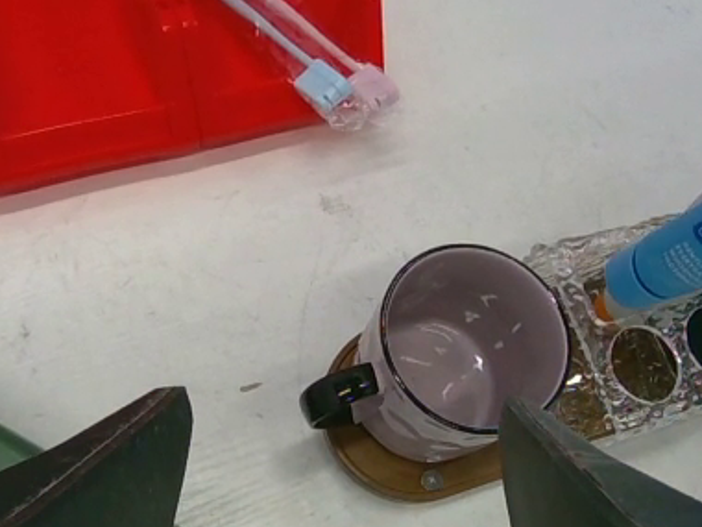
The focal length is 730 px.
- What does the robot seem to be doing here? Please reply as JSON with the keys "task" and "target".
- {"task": "reaching toward an object, possibly to grasp it", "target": "mug"}
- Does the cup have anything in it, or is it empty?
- Empty
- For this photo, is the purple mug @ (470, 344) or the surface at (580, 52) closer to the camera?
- the purple mug @ (470, 344)
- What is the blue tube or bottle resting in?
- A clear textured holder
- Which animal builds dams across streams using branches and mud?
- Beavers build dams across streams using branches and mud.
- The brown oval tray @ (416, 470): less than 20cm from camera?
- no
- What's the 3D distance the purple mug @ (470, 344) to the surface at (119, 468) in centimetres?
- around 30.6cm
